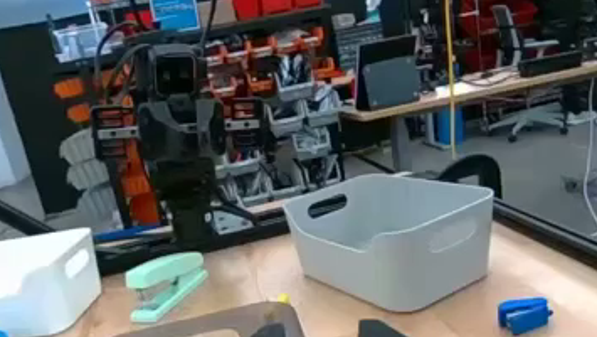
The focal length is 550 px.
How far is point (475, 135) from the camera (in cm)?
455.4
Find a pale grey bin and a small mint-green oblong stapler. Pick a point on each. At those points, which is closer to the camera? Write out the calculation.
Pale grey bin: pixel (389, 211), depth ≈ 67.4 cm
Small mint-green oblong stapler: pixel (165, 278), depth ≈ 60.3 cm
Comparison: 60.3 < 67.4
Closer: small mint-green oblong stapler
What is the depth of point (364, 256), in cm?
49.8
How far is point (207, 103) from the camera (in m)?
0.560
